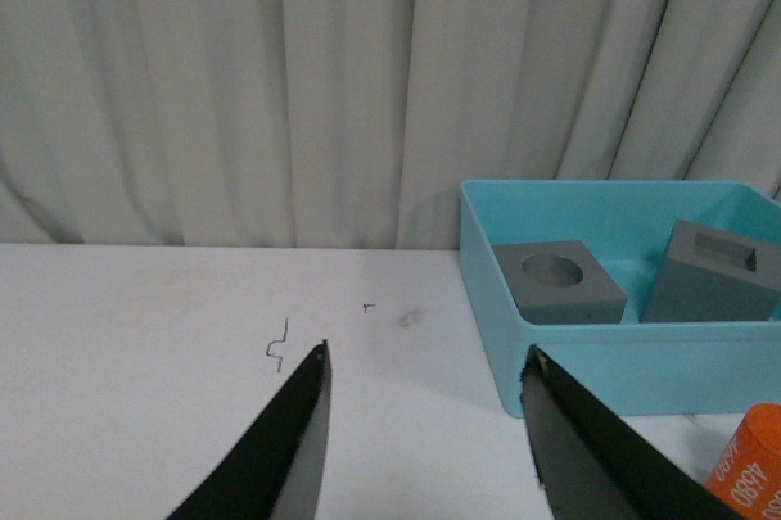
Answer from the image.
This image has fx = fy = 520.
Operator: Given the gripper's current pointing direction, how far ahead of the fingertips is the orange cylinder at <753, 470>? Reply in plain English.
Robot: About 114 millimetres.
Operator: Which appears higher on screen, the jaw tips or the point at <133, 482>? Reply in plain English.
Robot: In the photo, the jaw tips appear higher than the point at <133, 482>.
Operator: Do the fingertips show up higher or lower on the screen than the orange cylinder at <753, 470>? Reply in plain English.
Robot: In the image, the fingertips appear higher than the orange cylinder at <753, 470>.
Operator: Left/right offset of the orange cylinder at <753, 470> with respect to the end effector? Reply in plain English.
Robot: 217 millimetres to the right, roughly.
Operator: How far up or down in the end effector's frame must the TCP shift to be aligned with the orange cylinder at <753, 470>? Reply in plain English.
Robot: The gripper should go 197 millimetres down.
